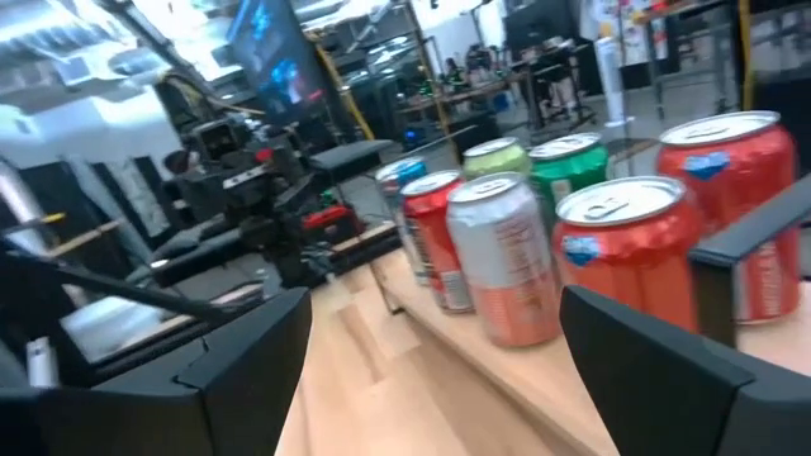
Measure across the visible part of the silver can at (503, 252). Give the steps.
True span ≈ 12.8 cm
Edges: (482, 178), (529, 344)
Span in the image = √((529 - 482)² + (344 - 178)²) = 173 px
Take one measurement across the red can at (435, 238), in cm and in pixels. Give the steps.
True span ≈ 12.7 cm
Edges: (430, 175), (441, 307)
Span in the image = √((441 - 430)² + (307 - 175)²) = 132 px
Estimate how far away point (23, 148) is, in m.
3.906
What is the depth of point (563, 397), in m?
0.255
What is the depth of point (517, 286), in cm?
28.9
